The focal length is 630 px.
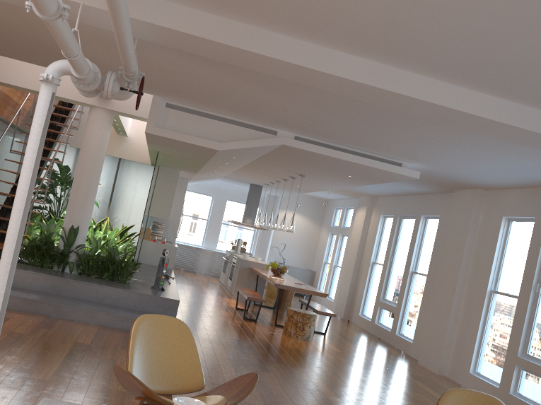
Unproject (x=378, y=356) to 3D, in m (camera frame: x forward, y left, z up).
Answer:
(9.22, -1.61, -2.30)

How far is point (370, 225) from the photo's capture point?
13429 mm

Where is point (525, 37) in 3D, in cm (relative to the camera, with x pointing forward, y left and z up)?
(348, -142, 92)

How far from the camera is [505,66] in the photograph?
4.01 meters

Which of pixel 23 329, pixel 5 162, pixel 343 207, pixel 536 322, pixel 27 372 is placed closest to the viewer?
pixel 27 372

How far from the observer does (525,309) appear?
7283mm

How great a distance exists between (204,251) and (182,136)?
10179mm

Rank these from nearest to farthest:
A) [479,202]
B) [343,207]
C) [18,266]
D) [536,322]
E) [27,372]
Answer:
1. [27,372]
2. [536,322]
3. [18,266]
4. [479,202]
5. [343,207]

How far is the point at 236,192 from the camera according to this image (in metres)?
17.5

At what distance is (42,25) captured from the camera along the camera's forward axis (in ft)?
17.6

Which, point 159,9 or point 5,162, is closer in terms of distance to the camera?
point 159,9

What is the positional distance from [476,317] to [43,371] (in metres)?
5.68

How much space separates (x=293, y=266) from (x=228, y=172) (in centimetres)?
482

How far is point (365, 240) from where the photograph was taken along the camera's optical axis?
13492mm

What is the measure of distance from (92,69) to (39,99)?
0.41m

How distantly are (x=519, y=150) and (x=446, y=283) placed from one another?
3.67m

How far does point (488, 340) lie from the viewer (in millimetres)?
8034

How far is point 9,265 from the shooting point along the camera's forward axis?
14.2 ft

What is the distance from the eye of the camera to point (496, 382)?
25.0ft

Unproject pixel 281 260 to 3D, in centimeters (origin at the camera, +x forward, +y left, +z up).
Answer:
(1714, -29, -159)

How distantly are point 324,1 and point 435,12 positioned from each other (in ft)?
2.12

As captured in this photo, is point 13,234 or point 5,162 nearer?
point 13,234

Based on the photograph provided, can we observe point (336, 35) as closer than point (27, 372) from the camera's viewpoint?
Yes
